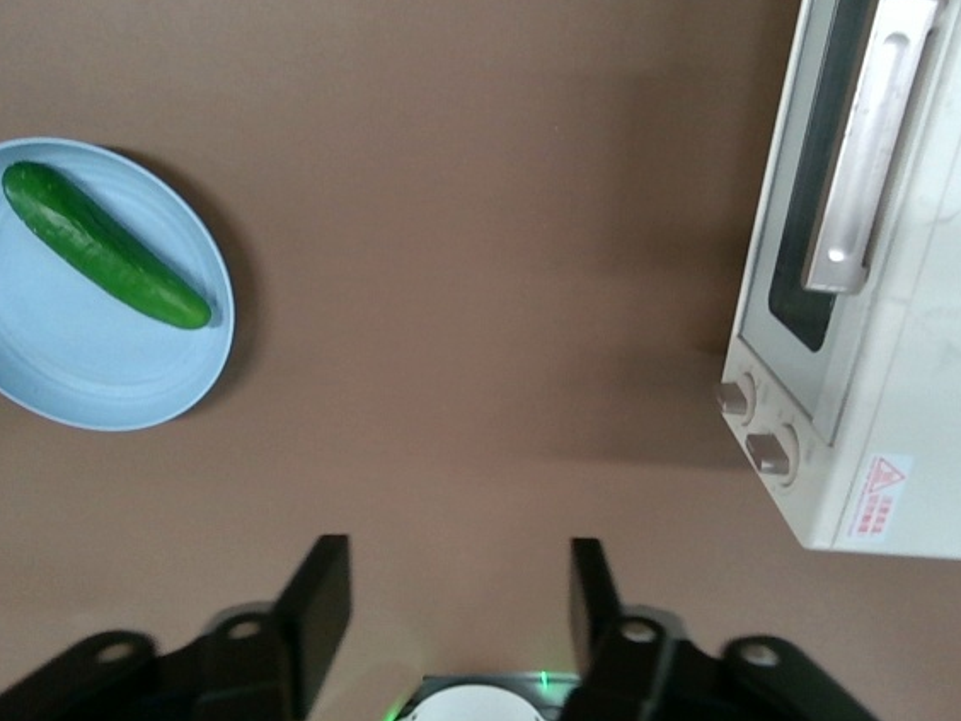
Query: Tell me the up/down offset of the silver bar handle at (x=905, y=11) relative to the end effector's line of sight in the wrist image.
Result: 0.173 m up
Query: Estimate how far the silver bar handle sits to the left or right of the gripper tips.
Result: 0.177 m right
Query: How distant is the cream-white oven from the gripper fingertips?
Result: 0.252 m
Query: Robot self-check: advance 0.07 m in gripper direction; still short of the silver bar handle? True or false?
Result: true
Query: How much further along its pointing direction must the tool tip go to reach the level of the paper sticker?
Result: 0.175 m
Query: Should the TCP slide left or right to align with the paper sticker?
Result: right
